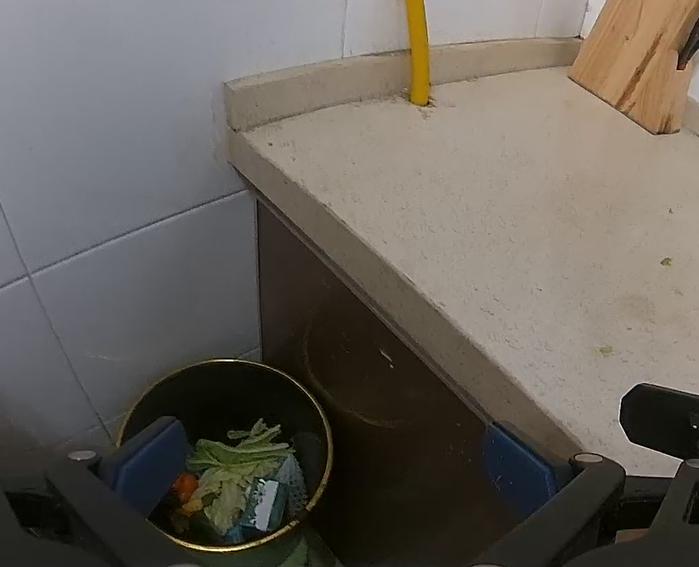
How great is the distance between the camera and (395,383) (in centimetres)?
41.7

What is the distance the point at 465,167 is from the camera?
410mm

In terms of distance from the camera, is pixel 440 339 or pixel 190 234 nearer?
pixel 440 339

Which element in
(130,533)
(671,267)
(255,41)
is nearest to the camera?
(130,533)

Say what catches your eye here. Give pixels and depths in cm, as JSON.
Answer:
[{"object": "round bin", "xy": [317, 428], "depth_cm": 55.6}]

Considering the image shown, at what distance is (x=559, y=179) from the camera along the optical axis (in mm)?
420

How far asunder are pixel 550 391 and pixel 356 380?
24.7cm

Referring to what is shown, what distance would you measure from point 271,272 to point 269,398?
0.565 ft

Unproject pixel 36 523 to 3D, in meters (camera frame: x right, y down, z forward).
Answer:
(-0.060, 0.045, 0.077)

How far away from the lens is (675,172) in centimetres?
47.4

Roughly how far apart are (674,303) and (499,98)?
12.43 inches

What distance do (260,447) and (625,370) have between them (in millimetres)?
477

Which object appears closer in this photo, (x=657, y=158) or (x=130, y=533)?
(x=130, y=533)

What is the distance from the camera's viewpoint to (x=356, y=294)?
1.319 feet

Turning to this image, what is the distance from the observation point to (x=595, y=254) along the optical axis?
1.139 ft

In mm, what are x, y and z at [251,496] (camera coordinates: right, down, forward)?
(-99, 216, 486)

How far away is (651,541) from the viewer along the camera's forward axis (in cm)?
6.2

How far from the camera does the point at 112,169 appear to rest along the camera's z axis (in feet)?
1.266
